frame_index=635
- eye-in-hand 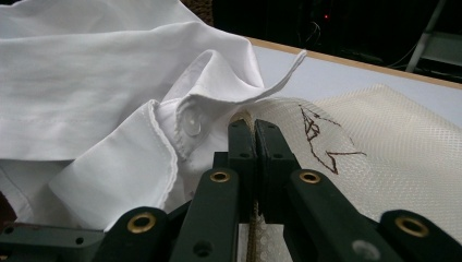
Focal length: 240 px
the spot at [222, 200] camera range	0.06 metres
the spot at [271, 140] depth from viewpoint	0.09 metres
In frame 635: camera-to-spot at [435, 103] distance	0.32 metres
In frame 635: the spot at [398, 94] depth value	0.31 metres
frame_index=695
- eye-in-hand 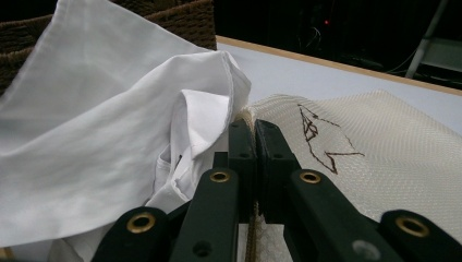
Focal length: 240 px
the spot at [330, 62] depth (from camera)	0.48 metres
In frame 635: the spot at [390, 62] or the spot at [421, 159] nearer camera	the spot at [421, 159]
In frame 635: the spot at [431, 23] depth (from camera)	1.20 metres
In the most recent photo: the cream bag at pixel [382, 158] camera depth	0.25 metres
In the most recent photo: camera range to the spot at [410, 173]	0.24 metres
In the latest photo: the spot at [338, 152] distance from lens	0.25 metres
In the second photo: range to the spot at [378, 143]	0.27 metres
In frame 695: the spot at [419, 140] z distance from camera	0.26 metres
